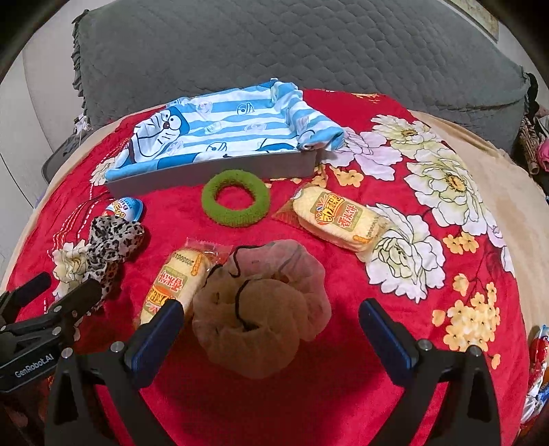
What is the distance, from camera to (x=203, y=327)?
126 millimetres

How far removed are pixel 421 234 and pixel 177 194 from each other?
288 mm

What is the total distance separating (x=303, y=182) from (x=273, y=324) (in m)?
0.18

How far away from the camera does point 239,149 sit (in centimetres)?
28.3

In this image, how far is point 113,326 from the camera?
0.14 metres

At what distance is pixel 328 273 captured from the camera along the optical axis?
0.549ft

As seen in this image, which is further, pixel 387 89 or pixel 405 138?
pixel 387 89

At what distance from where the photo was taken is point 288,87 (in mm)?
310

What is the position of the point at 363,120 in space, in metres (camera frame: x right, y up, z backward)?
(0.172, 0.226, -0.329)

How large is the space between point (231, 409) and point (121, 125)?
0.69 metres

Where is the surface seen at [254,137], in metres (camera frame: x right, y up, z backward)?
(-0.029, 0.158, -0.299)

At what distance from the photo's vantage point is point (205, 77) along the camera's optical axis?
1.577 ft

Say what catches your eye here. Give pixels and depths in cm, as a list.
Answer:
- bed (394, 102): 38.3 cm

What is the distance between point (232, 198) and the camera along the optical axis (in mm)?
229

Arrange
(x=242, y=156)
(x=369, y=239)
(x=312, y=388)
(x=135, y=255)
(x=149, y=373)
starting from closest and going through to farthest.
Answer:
(x=149, y=373), (x=312, y=388), (x=369, y=239), (x=135, y=255), (x=242, y=156)

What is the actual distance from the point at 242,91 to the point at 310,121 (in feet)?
0.68

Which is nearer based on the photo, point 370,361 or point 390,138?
point 370,361

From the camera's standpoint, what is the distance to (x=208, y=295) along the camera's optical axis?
0.12 m
